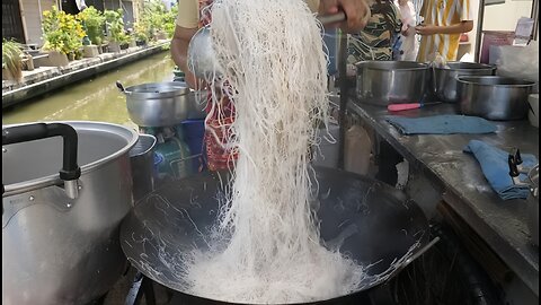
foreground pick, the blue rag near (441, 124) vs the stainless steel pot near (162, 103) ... the blue rag
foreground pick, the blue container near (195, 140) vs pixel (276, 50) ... pixel (276, 50)
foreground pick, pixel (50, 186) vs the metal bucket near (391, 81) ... pixel (50, 186)
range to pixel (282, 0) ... 1.73 m
